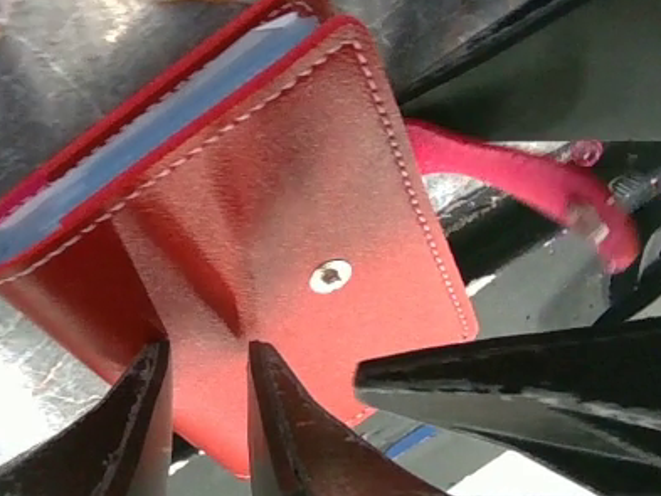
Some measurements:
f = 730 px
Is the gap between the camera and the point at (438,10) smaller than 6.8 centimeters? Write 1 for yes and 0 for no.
0

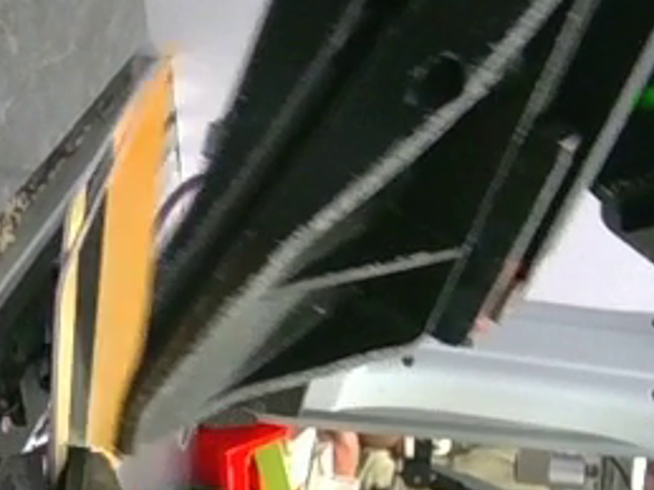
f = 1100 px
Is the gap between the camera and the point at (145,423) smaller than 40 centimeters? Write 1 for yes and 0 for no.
1

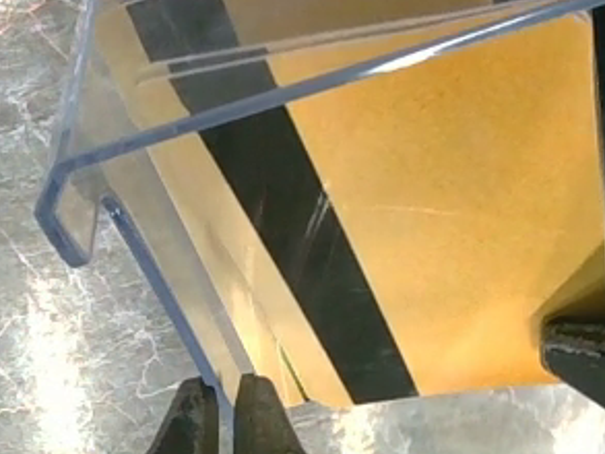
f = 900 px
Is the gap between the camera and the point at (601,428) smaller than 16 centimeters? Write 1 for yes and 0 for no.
0

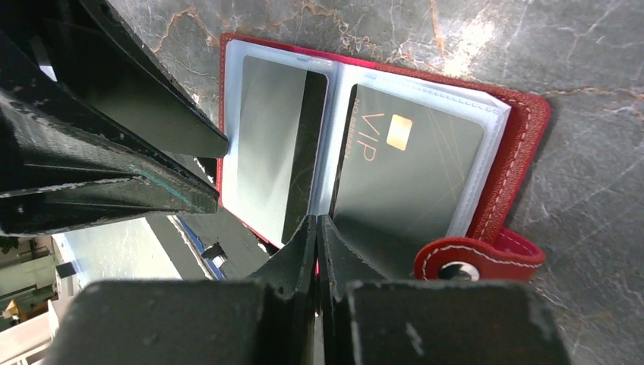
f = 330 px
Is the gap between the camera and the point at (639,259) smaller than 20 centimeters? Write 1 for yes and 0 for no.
1

